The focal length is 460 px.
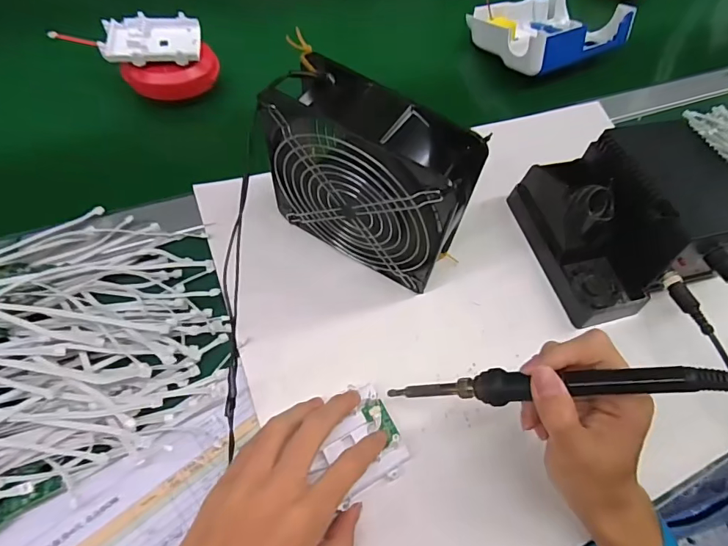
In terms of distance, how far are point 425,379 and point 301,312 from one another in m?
0.116

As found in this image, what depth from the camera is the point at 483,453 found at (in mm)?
338

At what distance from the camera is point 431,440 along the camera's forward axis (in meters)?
0.342

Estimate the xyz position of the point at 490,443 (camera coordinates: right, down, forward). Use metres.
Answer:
(0.096, 0.128, 0.340)

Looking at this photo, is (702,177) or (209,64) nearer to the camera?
(702,177)

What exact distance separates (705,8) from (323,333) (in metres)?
1.497

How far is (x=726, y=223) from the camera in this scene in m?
0.363

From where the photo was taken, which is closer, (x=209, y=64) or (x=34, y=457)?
(x=34, y=457)

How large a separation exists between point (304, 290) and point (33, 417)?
0.195m

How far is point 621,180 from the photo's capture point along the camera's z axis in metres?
0.396

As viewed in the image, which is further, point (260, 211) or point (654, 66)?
point (654, 66)

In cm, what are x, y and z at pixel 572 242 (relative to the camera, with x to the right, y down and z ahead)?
(18.9, -2.7, 39.3)

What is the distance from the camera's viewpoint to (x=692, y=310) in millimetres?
367

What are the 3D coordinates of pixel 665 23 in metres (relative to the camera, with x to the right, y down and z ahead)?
(0.878, -0.726, 1.208)

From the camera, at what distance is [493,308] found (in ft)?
1.307

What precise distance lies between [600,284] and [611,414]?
0.190 meters

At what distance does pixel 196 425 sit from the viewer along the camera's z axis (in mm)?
334

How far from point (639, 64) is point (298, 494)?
1599mm

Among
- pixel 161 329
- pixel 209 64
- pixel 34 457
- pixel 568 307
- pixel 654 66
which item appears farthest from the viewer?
pixel 654 66

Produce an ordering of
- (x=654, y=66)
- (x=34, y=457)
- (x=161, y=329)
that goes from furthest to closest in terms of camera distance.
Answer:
(x=654, y=66), (x=161, y=329), (x=34, y=457)

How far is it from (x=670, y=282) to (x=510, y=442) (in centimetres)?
20.6

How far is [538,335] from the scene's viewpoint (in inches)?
14.98

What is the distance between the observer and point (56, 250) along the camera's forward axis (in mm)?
395
